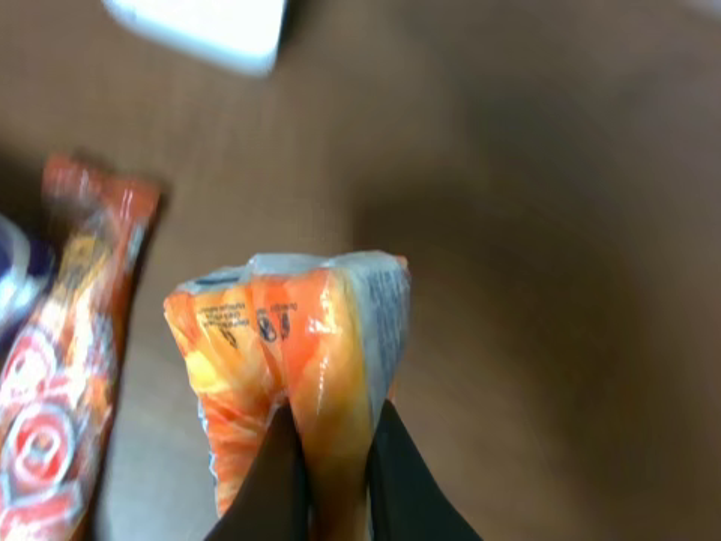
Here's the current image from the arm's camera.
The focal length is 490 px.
Query: Along the viewing direction, how far away is the orange packet at pixel (292, 346)?
a) 77 millimeters
b) 33 millimeters
c) 50 millimeters
Result: a
Query: Give me the direct distance from the orange packet at pixel (292, 346) to the spot at pixel (45, 146).
a) 209 millimeters
b) 105 millimeters
c) 148 millimeters
Result: a
Query: Is the spot at pixel (8, 451) nearer to the camera than the spot at pixel (45, 146), or the other way round?
a) the spot at pixel (45, 146)
b) the spot at pixel (8, 451)
Result: b
Query: Work out how much farther the spot at pixel (394, 110) lies from the camera than the spot at pixel (110, 371) does.
a) 20 millimeters
b) 33 millimeters
c) 56 millimeters
d) 94 millimeters
Result: c
Query: Need the farther of the spot at pixel (190, 23) and the spot at pixel (470, 190) from the camera.
a) the spot at pixel (190, 23)
b) the spot at pixel (470, 190)
Result: b
Query: Now find how far the spot at pixel (8, 451) is from the spot at pixel (114, 365).
a) 50 millimeters
b) 75 millimeters
c) 112 millimeters
Result: a
Query: Depth of the spot at pixel (114, 365) from the viewer?
a) 205 millimeters
b) 354 millimeters
c) 610 millimeters
Result: a
